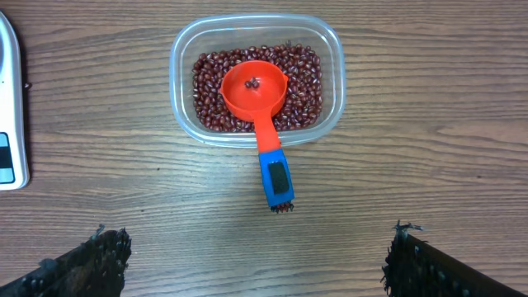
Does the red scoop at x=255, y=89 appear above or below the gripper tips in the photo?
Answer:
The red scoop at x=255, y=89 appears above the gripper tips in the photo.
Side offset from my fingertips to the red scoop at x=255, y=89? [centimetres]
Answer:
To line the gripper up with the red scoop at x=255, y=89, it needs to move 0.8 cm to the left.
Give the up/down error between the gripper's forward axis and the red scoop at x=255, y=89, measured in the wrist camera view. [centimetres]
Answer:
In the gripper frame, the vertical correction needed to align with the red scoop at x=255, y=89 is 1.2 cm up.
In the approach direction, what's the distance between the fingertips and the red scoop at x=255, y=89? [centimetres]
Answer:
Looking down the gripper's axis, the fingertips are behind the red scoop at x=255, y=89 by 20.0 cm.
